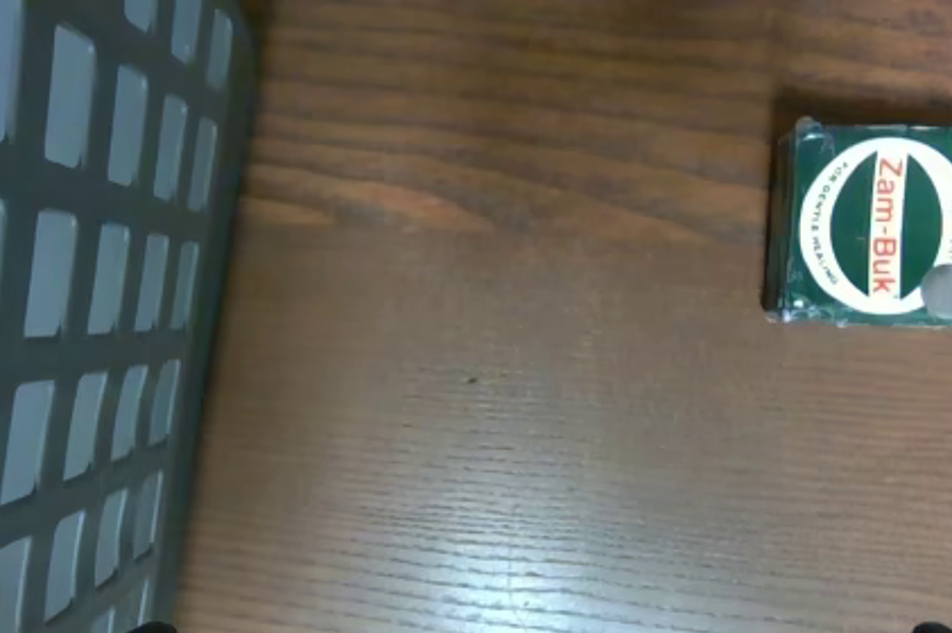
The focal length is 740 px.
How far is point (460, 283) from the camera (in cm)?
26.7
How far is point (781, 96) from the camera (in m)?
0.254
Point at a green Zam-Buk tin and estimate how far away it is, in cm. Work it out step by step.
Position in the image: (878, 202)
Edge pixels: (872, 324), (882, 128)
Size in pixels = sqrt((882 - 872)^2 + (324 - 128)^2) = 196 px
Actual size: about 6.2 cm
Distance = focal length * actual size / size in pixels = 740 * 6.2 / 196 = 23.4 cm
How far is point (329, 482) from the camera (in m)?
0.278
